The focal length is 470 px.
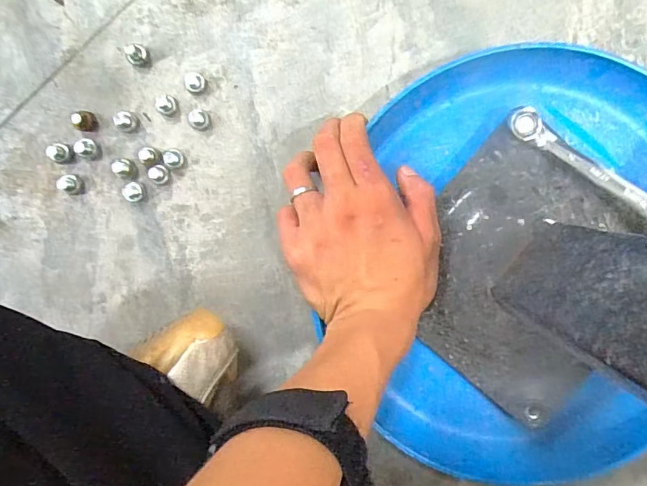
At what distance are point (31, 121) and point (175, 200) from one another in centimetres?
11.5

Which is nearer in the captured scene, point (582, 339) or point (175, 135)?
point (582, 339)

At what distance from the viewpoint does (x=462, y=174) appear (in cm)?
31.8

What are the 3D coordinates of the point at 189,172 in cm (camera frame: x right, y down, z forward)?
(-9.6, -5.1, 33.9)

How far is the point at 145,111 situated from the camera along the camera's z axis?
1.101 feet

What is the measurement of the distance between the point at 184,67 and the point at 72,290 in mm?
181

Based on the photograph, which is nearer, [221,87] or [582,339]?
[582,339]

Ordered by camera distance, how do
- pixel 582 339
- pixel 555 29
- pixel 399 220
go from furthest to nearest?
pixel 555 29
pixel 399 220
pixel 582 339

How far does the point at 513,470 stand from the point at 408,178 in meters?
0.227

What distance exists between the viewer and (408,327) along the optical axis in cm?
28.5

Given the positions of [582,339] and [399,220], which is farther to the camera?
[399,220]

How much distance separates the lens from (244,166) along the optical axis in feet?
1.112

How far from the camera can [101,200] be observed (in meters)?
0.342

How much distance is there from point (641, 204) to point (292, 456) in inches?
10.44

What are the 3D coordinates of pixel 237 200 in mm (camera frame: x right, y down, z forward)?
(-62, -30, 341)

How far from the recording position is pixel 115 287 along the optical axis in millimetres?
349

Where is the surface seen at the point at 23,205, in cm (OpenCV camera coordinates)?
(-21.7, -2.7, 34.2)

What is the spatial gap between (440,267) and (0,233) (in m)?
0.317

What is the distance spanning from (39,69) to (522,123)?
1.093ft

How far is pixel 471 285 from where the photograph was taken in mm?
312

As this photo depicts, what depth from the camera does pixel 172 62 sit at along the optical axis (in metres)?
0.332

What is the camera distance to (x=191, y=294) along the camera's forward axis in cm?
34.9

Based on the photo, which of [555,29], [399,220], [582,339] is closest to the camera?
[582,339]
